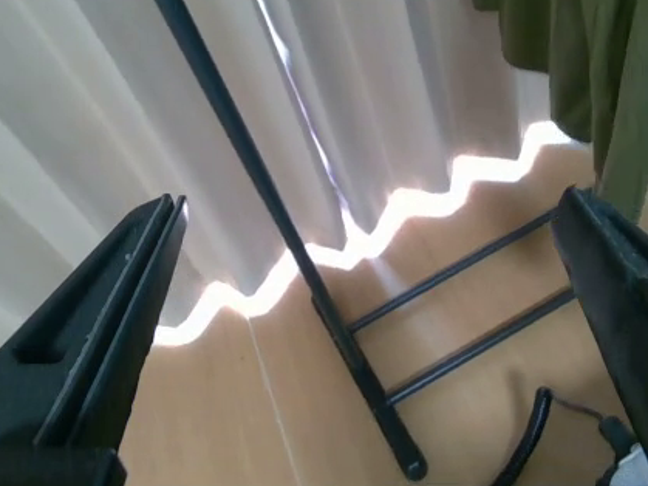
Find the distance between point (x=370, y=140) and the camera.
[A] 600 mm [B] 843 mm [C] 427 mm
[B] 843 mm

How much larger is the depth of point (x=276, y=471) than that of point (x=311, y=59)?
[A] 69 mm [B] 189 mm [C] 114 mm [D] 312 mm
[C] 114 mm

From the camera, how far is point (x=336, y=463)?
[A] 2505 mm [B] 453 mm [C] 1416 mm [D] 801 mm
[D] 801 mm

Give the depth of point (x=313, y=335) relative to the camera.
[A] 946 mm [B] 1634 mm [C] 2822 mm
[A] 946 mm

